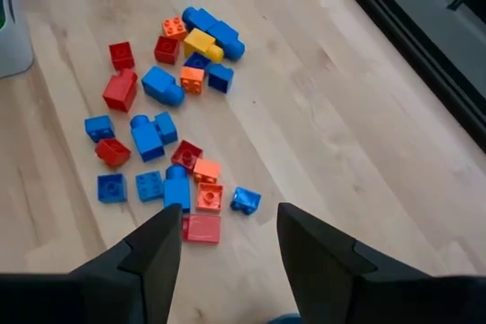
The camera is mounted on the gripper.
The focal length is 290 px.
Ranked by vertical place in the image, with rank 1 nearest the top edge, which of the small blue block at <112, 184> or the red one-stud block at <121, 54> has the lower-numbered rank?
=> the red one-stud block
If an object sitting exactly at the photo's centre swapped places with the red one-stud block at <121, 54>, which way would the red one-stud block at <121, 54> move, right or left?
=> right
To shove the small blue block at <112, 184> toward the middle of the image, which side of it do you press on, right or left?
=> left
To tow the small blue block at <112, 184> closer to the centre of the photo, which side of it should the rope be tied to, left or right?
=> right
